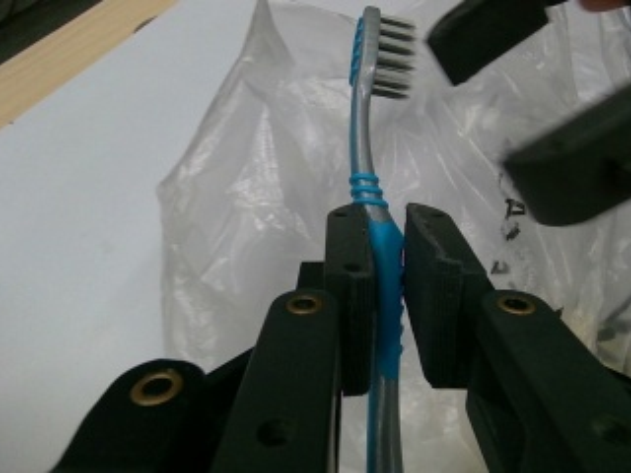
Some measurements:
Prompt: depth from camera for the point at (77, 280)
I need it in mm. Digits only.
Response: 266

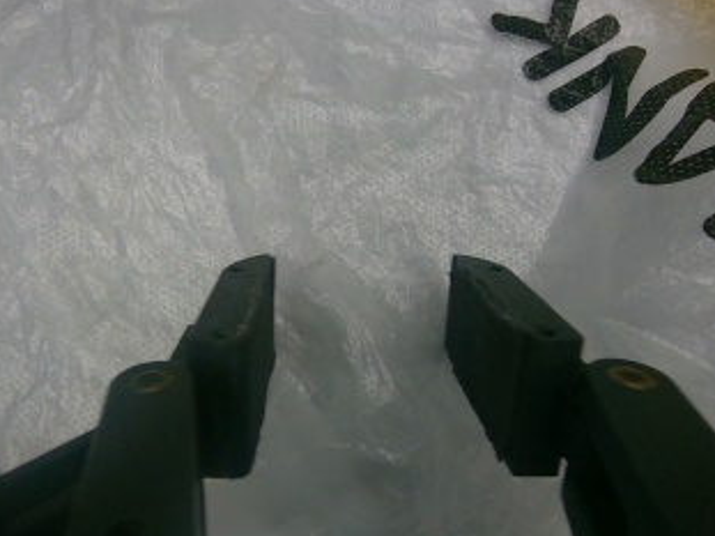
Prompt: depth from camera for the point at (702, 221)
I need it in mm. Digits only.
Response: 122

